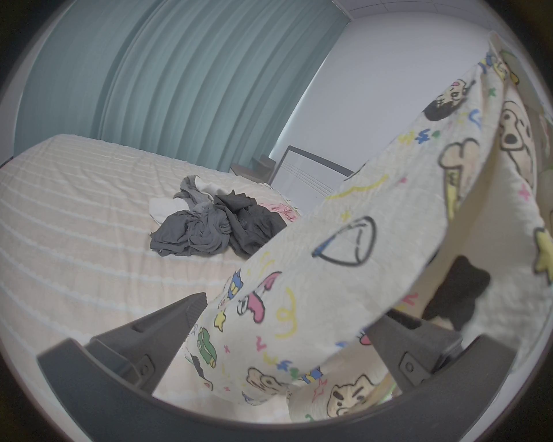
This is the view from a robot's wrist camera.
| the surface at [365, 130] depth estimate | 0.74 meters |
| 3D distance between the surface at [302, 98] and the surface at [256, 162] | 0.87 meters |
| closer to viewer the surface at [298, 203] vs the surface at [302, 98] | the surface at [298, 203] |
| the surface at [158, 127] camera distance | 0.94 meters |
| depth reading for the surface at [299, 85] | 1.24 meters |
